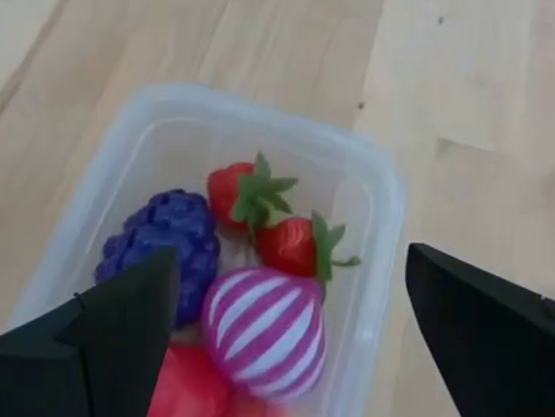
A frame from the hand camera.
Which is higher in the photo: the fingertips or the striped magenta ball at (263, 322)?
The fingertips are higher in the photo.
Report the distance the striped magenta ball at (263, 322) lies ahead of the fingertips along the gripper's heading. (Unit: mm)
26 millimetres along the approach axis.
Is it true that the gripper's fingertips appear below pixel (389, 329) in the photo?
No.
